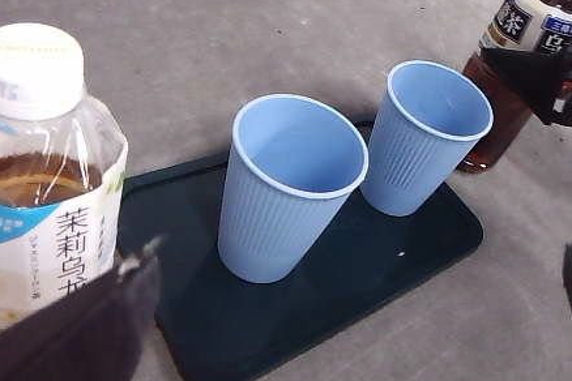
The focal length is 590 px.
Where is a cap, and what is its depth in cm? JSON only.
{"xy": [29, 61], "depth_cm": 18.9}
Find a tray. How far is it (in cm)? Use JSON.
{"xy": [231, 329], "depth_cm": 37.1}
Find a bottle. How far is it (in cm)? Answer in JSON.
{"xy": [31, 153], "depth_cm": 20.1}
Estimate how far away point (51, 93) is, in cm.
19.1
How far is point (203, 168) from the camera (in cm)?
45.2
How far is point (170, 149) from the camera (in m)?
0.462
